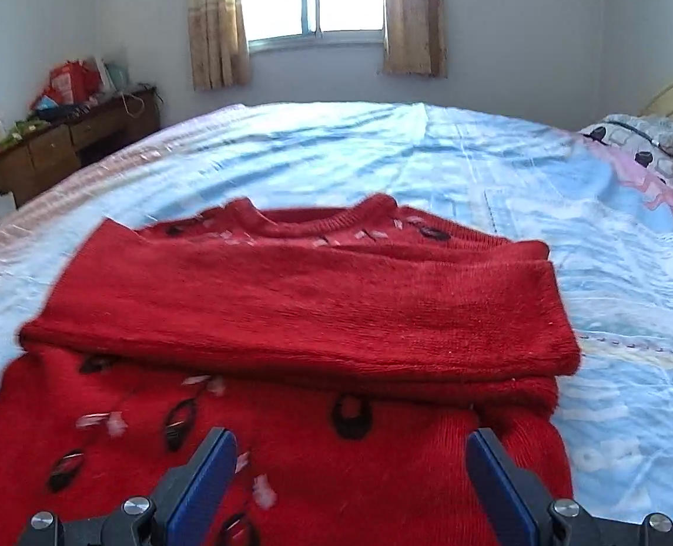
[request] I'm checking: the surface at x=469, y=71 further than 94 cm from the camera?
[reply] yes
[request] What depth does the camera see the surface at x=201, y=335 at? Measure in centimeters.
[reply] approx. 18.3 cm
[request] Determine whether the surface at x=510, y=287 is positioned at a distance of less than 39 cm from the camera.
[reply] yes
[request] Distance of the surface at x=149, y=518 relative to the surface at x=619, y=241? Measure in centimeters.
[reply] approx. 44.5 cm
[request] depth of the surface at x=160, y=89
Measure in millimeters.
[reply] approx. 2079 mm
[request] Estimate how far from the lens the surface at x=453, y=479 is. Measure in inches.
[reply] approx. 4.5 in
